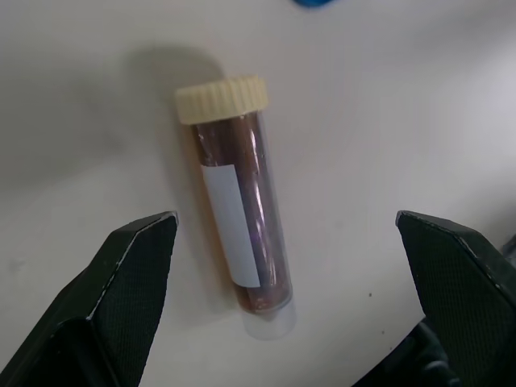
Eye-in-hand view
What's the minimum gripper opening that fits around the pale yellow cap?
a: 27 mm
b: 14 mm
b: 14 mm

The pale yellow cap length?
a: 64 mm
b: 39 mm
b: 39 mm

